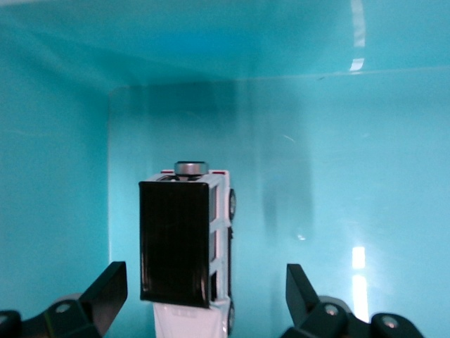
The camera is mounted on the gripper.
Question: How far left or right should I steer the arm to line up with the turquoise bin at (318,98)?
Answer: Right 8.2 centimetres

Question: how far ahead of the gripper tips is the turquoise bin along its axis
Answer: About 5.7 centimetres

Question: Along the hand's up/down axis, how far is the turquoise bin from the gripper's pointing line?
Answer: Up 10.8 centimetres

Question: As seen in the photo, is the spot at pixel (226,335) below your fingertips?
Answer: Yes

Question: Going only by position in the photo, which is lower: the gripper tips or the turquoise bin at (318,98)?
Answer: The gripper tips

